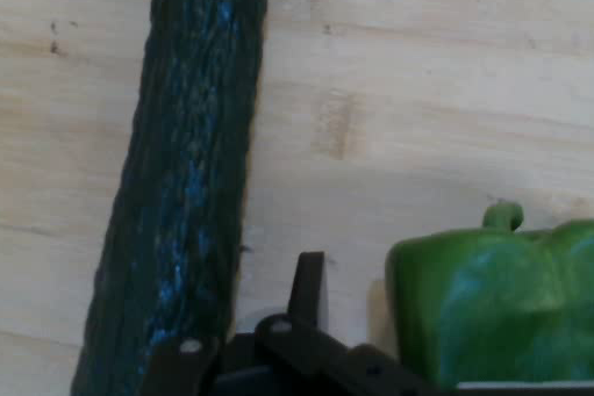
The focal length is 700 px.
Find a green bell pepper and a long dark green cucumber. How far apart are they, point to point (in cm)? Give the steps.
Green bell pepper: at (538, 295), depth ≈ 14.3 cm
Long dark green cucumber: at (185, 163), depth ≈ 18.9 cm
Offset across the image ≈ 8.6 cm
Depth offset = 18.9 − 14.3 = 4.6 cm
Total distance = √(offset across the image² + depth offset²) = √(8.6² + 4.6²) = 9.8 cm
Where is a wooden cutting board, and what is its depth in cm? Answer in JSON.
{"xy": [499, 48], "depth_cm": 22.7}
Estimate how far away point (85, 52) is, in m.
0.24
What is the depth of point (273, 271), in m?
0.21
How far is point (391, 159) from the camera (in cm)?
21.8
